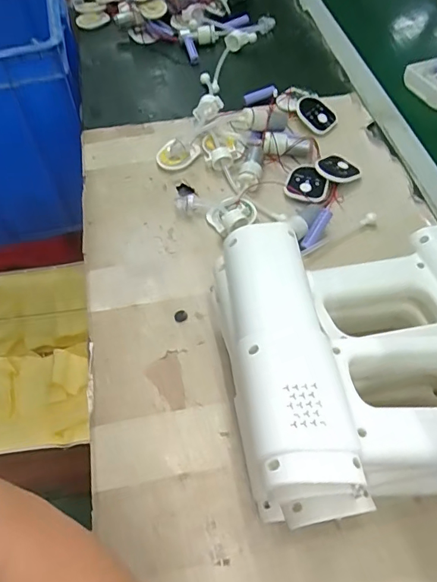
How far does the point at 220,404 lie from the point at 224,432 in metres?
0.025

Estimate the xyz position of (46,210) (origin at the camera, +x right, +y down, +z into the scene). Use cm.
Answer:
(-33.2, -15.5, 83.6)

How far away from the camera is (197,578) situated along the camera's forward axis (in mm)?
342

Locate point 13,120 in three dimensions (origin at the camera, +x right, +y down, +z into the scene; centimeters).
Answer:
(-31.3, -26.0, 65.7)

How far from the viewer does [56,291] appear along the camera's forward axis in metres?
1.017

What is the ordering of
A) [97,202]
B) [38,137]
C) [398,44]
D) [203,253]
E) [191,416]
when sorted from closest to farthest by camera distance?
[191,416] → [203,253] → [97,202] → [38,137] → [398,44]

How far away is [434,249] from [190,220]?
10.08 inches

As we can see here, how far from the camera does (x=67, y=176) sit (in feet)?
2.590

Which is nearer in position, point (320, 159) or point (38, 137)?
point (320, 159)

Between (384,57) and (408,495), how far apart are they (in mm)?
1599

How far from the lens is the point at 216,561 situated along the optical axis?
1.140 feet

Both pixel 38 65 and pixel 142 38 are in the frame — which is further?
pixel 142 38

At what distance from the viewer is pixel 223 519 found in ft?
1.188

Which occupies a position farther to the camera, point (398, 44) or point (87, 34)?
point (398, 44)

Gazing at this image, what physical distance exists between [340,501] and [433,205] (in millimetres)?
384

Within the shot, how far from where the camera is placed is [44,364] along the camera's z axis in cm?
114.6

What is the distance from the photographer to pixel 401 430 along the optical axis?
11.72 inches

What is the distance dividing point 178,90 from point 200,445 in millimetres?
552

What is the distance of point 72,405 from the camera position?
1.159 meters

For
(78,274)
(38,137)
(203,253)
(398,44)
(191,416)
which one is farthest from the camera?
(398,44)

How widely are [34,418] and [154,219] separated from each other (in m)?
0.859

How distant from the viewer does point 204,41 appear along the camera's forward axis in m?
0.717

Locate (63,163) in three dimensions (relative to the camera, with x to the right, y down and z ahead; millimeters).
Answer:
(-274, -226, 770)
